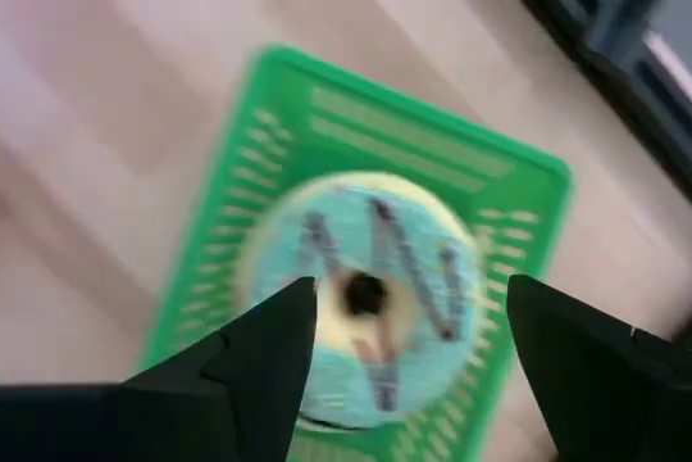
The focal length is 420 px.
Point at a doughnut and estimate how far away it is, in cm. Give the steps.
Pixel: (360, 231)
Opposite edges: (305, 185), (431, 402)
Size in pixels = √((431 - 305)² + (402 - 185)²) = 251 px
Real size ≈ 7.9 cm
Distance = focal length · real size / size in pixels = 420 · 7.9 / 251 = 13.2 cm
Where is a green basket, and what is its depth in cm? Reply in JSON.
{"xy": [321, 122], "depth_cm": 13.8}
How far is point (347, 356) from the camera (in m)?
0.13
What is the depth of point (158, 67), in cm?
18.0
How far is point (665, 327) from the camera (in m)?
0.21
